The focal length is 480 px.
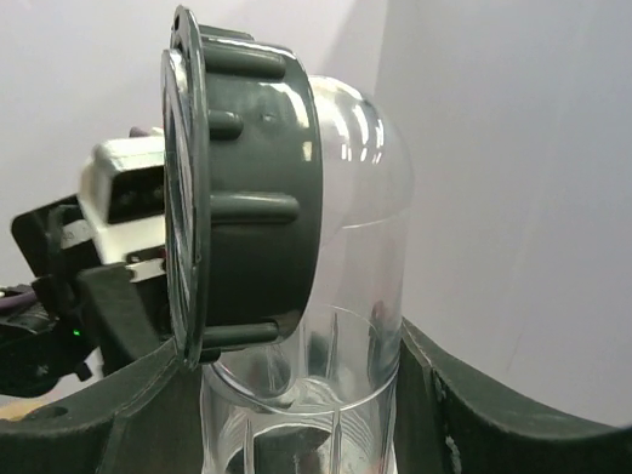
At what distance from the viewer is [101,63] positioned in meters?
0.686

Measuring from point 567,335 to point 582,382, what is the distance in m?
0.071

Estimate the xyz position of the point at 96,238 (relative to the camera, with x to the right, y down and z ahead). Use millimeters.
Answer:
(-119, 1, 255)

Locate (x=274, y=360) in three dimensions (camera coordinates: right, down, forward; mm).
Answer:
(-9, 26, 100)

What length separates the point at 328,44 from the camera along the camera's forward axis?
0.895 metres

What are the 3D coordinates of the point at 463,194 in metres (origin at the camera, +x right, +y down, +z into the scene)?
(0.259, -0.074, 0.844)

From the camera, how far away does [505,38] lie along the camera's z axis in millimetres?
772

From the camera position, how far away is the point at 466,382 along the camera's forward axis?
0.293ft

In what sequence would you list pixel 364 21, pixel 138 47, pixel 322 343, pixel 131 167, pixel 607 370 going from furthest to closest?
1. pixel 364 21
2. pixel 138 47
3. pixel 607 370
4. pixel 131 167
5. pixel 322 343

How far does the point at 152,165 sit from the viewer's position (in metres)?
0.243

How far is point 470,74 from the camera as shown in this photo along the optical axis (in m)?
0.825

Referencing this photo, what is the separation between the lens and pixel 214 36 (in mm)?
87

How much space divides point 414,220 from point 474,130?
0.660 feet

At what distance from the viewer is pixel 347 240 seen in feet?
0.310

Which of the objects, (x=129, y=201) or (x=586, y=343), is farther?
(x=586, y=343)

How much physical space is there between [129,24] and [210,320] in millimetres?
734

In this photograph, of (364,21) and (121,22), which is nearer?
(121,22)

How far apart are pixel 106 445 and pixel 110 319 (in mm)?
174

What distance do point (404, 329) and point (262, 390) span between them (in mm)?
43

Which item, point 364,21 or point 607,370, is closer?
point 607,370

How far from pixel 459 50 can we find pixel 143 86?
528mm

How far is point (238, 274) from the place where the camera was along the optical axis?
82mm

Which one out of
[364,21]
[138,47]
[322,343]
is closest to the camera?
[322,343]
